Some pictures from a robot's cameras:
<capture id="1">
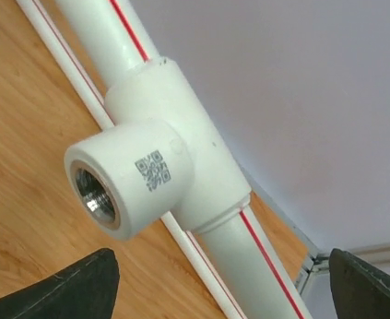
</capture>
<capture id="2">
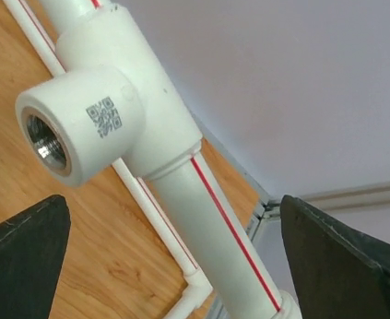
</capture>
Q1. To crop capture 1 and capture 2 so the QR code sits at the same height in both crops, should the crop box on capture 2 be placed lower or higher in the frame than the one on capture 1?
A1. higher

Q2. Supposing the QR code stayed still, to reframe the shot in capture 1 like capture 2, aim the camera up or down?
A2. down

